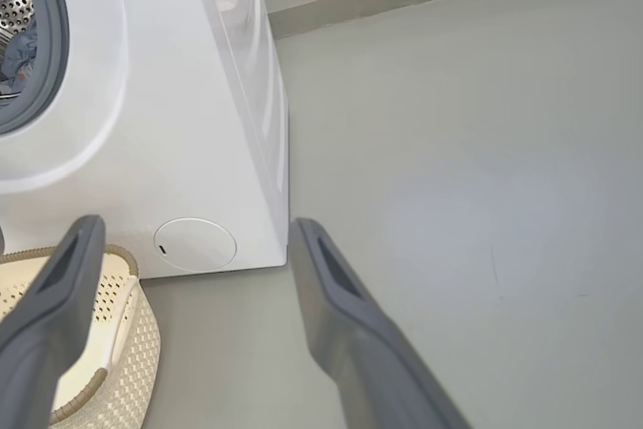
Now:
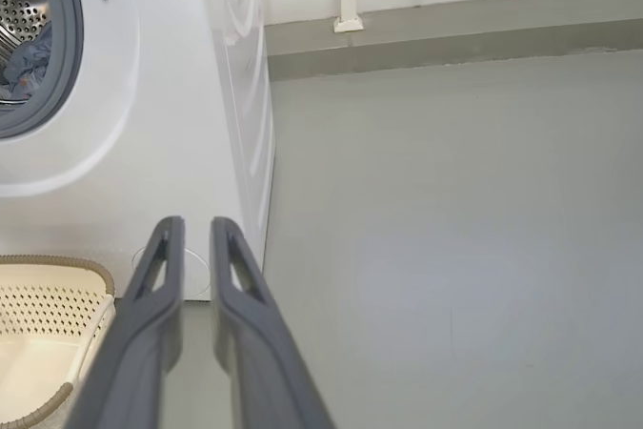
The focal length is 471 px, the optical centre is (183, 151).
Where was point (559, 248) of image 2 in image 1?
[602, 168]
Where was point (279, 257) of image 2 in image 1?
[306, 217]
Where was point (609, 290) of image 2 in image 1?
out of view
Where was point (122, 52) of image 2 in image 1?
[109, 25]
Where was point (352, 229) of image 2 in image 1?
[379, 177]
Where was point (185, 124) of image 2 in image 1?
[185, 90]
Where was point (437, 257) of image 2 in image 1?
[472, 195]
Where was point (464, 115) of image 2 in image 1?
[484, 44]
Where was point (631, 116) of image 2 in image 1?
out of view
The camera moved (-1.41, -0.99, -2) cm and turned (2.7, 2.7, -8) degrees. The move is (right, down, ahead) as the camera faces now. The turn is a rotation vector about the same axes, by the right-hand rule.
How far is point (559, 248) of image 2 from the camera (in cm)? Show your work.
Same point in image 1: (602, 168)
Lens distortion: too large to triangulate
Depth by eye ≈ 59.9 cm
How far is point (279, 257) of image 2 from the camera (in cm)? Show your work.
Same point in image 1: (306, 217)
Lens distortion: small
Corrected for the turn = (306, 217) rotated by (-2.7, -2.7, 8) degrees = (272, 254)
Disparity in x = 272 - 279 = -7 px, too small to triangulate
Depth by eye ≈ 68.5 cm
